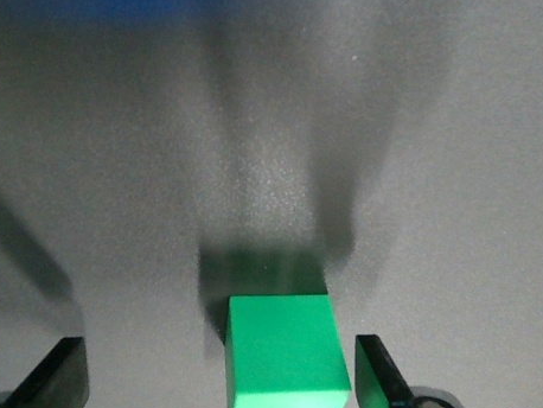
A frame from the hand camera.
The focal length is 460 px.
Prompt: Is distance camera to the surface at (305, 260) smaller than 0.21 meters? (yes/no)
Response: yes

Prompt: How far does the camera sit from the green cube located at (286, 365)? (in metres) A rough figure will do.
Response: 0.14

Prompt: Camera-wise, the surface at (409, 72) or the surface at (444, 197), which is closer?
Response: surface at (409, 72)

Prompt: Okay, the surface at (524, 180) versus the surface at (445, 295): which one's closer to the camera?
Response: surface at (524, 180)

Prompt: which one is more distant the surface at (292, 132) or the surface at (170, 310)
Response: surface at (170, 310)

